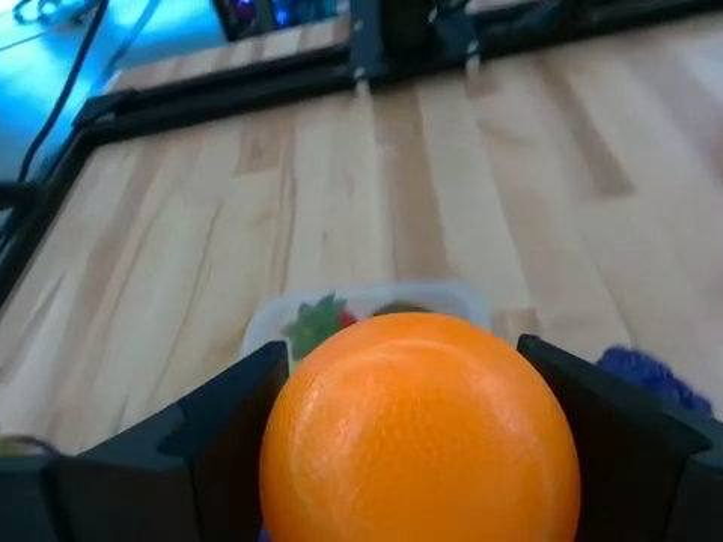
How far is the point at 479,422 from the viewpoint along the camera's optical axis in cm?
6.8

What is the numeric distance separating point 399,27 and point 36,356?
16.51 inches

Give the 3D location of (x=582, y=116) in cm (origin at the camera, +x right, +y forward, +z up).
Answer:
(17.8, 39.7, 12.5)

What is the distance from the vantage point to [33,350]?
352 mm

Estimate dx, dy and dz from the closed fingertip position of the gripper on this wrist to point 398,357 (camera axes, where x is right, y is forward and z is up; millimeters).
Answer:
(-3, -34, 7)

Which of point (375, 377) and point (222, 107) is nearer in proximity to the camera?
point (375, 377)

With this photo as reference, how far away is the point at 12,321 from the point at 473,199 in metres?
0.370

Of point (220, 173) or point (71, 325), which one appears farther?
point (220, 173)

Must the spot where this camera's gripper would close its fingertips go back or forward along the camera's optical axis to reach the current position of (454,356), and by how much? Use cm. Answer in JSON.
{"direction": "back", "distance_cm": 3.4}

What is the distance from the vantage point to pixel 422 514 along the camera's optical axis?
2.54 inches

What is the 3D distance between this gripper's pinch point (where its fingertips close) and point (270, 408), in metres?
0.035

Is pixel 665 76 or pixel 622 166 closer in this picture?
pixel 622 166

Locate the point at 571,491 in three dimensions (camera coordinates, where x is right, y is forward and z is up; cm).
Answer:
(3.1, 7.2, -3.3)

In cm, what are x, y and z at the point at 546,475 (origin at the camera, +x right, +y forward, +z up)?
(2.6, 6.7, -2.8)

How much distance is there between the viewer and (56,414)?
309 millimetres

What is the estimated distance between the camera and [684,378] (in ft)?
0.802

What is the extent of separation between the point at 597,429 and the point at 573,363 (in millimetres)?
17

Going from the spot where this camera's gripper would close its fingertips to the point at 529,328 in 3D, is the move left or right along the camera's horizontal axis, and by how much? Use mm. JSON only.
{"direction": "right", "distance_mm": 88}

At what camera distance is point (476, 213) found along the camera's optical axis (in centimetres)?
35.1

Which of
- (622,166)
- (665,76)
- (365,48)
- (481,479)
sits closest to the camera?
(481,479)

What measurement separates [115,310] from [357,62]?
0.322 metres

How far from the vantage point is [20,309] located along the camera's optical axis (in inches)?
15.17

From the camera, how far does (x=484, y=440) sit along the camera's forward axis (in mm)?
67

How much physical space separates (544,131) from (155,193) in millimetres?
347

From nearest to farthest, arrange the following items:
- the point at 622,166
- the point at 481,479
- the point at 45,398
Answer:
the point at 481,479
the point at 45,398
the point at 622,166

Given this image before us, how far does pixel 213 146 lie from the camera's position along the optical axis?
1.598 ft
